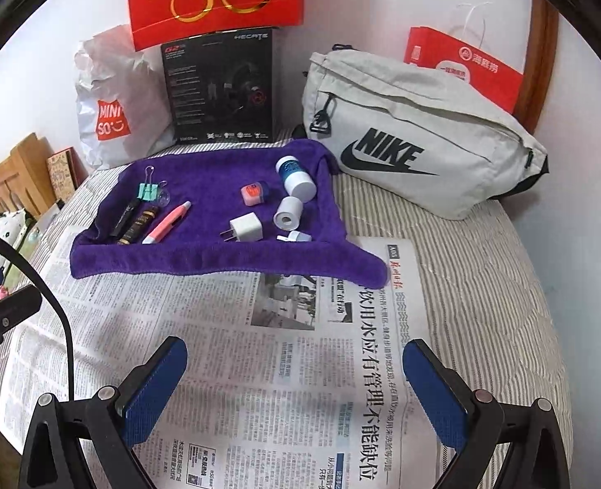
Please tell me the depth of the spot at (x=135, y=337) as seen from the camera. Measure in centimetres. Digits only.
20.5

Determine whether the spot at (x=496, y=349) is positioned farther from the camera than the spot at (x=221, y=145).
no

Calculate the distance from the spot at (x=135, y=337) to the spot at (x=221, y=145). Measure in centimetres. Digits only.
39.3

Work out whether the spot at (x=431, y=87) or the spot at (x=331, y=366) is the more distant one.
spot at (x=431, y=87)

